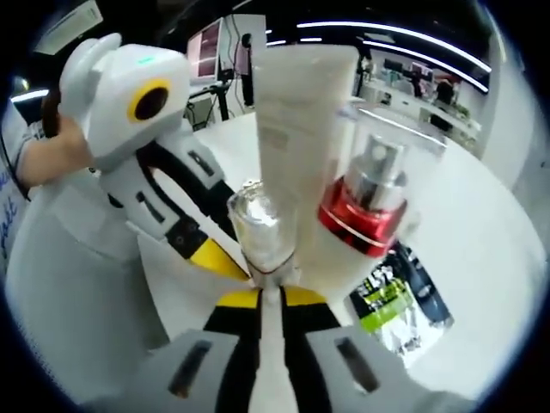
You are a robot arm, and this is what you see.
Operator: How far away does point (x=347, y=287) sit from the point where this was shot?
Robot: Roughly 0.088 m.
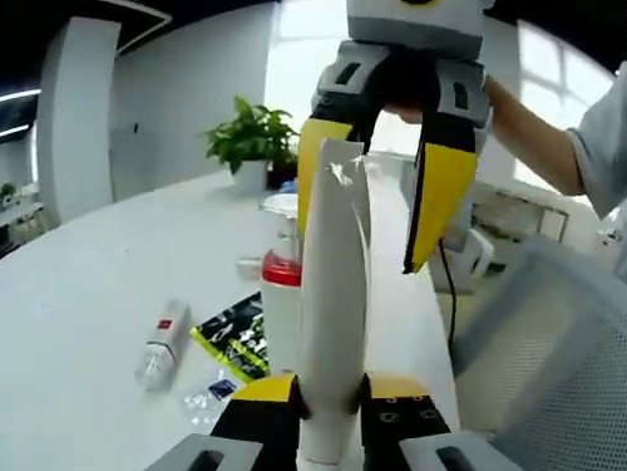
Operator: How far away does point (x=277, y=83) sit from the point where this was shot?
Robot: Roughly 2.069 m.
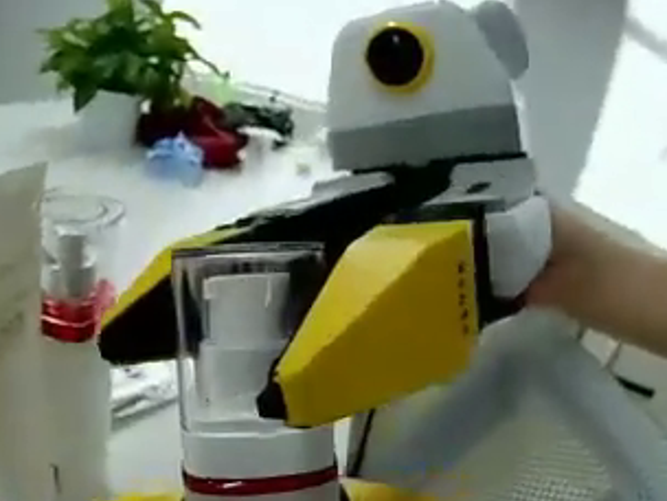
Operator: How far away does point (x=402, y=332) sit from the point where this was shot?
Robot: Roughly 0.071 m.
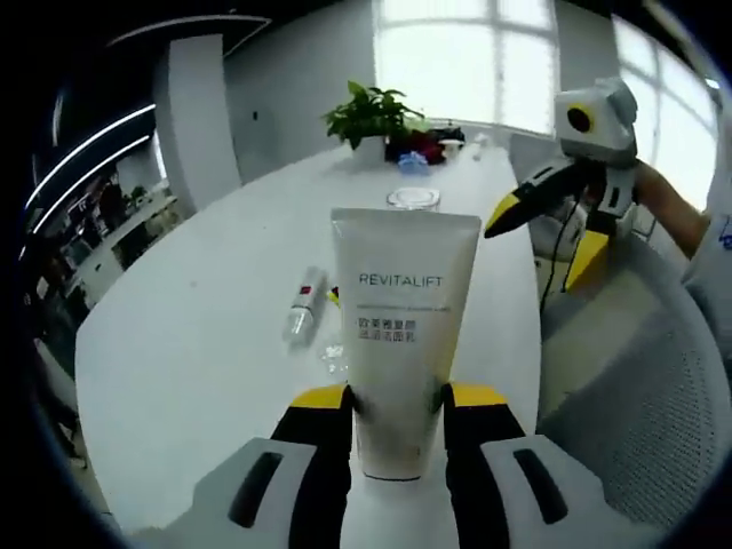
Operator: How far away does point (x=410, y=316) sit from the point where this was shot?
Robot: Roughly 0.083 m.
